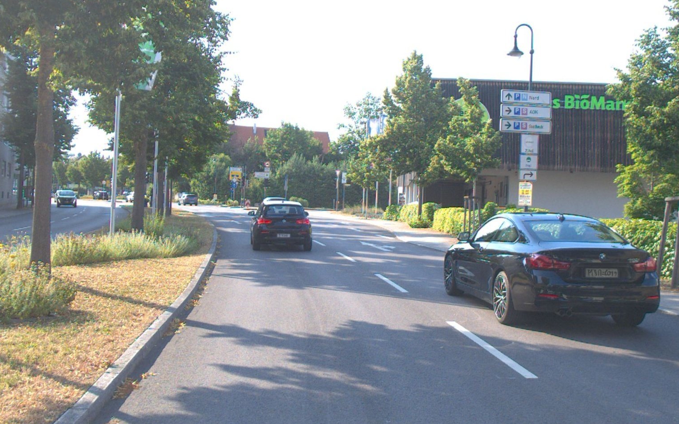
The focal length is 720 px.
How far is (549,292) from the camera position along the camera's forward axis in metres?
8.20

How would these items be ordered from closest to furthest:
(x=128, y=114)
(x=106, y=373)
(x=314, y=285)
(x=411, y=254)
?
(x=106, y=373) → (x=314, y=285) → (x=128, y=114) → (x=411, y=254)

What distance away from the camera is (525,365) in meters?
6.94

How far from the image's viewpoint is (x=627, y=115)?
14.5 metres

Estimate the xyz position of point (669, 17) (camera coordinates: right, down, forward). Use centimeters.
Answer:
(622, -350, 1374)

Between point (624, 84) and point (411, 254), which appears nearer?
point (624, 84)

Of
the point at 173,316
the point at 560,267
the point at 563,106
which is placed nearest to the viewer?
the point at 560,267

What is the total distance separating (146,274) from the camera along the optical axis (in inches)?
509

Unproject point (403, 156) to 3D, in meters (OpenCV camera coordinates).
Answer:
(3.47, -2.89, 39.25)

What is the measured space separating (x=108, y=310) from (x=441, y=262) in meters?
11.1

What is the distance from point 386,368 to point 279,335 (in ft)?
6.01

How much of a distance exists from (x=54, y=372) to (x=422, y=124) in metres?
36.6

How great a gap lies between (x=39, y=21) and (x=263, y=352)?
511 cm

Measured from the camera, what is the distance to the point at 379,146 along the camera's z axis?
1493 inches

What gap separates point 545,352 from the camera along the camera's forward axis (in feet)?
24.7

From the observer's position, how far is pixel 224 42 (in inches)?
918

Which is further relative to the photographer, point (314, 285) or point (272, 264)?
point (272, 264)

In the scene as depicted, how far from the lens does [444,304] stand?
35.8ft

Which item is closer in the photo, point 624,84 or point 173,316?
point 173,316

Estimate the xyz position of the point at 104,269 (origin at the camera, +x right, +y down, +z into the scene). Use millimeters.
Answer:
(-4575, 1059, 13938)

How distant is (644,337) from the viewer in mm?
8494

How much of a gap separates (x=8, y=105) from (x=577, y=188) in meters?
48.4

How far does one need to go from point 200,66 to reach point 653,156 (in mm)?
13899
